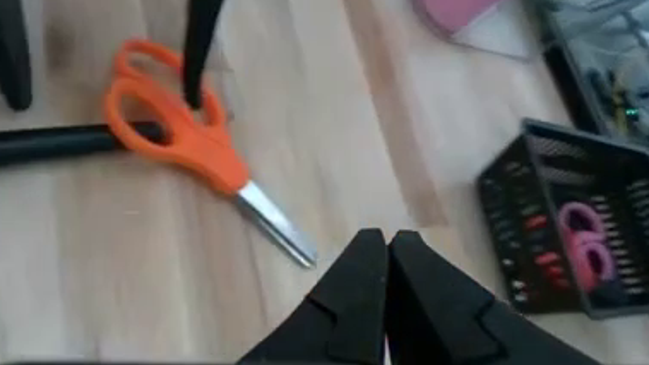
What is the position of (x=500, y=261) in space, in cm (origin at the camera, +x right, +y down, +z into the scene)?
(10.3, 4.6, 32.5)

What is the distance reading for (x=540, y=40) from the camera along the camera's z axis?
18.90 inches

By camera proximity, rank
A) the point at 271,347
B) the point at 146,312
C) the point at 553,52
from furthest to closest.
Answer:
the point at 553,52, the point at 146,312, the point at 271,347

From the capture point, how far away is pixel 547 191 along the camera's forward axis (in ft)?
0.964

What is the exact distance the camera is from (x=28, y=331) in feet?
0.593

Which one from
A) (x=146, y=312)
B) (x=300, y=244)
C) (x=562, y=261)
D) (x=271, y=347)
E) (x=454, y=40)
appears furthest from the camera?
(x=454, y=40)

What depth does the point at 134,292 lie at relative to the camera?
0.673ft

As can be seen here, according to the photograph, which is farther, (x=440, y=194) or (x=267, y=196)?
(x=440, y=194)

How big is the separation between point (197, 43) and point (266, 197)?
78 millimetres

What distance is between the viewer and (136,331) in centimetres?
20.0

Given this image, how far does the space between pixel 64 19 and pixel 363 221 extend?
0.166 meters

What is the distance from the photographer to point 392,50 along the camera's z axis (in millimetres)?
359

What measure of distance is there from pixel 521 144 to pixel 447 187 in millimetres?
51

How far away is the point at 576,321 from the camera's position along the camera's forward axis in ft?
1.160

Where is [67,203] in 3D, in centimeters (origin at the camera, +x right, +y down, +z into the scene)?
(-9.4, 0.7, 20.4)

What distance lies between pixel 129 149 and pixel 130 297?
5.9cm

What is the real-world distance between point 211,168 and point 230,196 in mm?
16

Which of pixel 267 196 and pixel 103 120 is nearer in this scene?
pixel 103 120

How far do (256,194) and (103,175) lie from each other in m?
0.064

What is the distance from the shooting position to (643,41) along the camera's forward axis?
318.4cm

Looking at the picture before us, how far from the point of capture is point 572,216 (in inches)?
15.67

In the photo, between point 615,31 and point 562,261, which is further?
point 615,31

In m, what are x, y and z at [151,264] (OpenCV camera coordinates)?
(-0.066, 0.031, 0.213)
